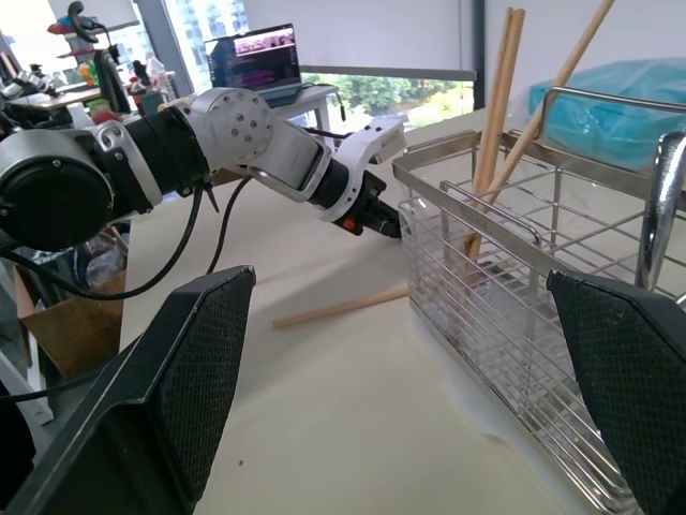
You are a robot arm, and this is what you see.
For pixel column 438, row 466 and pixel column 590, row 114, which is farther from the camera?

pixel column 590, row 114

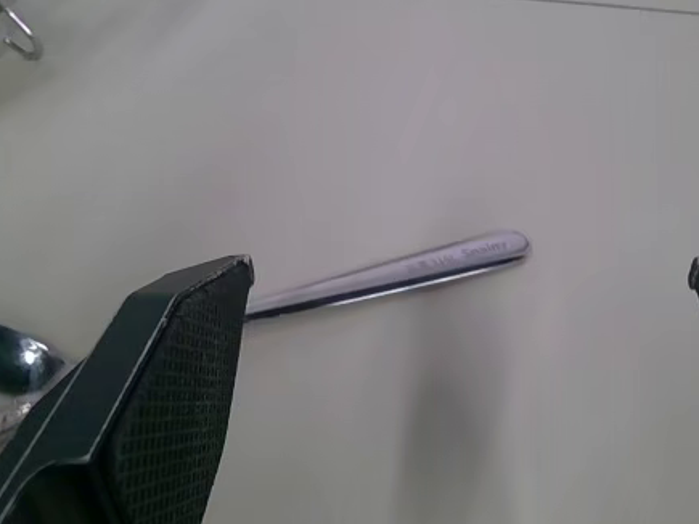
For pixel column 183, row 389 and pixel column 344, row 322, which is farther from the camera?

pixel column 344, row 322

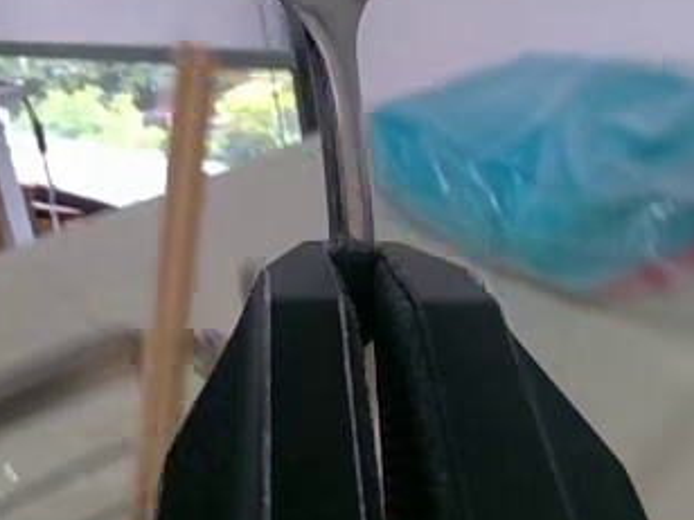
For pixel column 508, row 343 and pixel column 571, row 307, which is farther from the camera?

pixel column 571, row 307

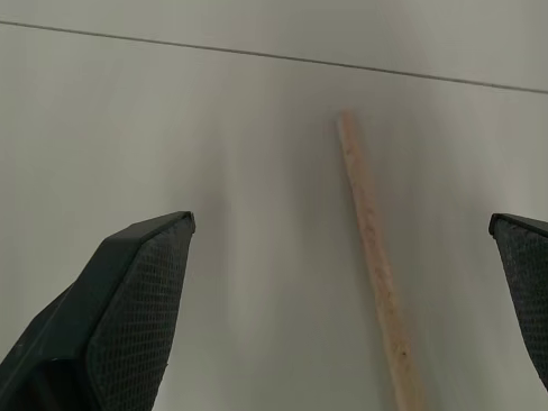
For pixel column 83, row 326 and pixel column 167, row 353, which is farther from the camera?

pixel column 167, row 353

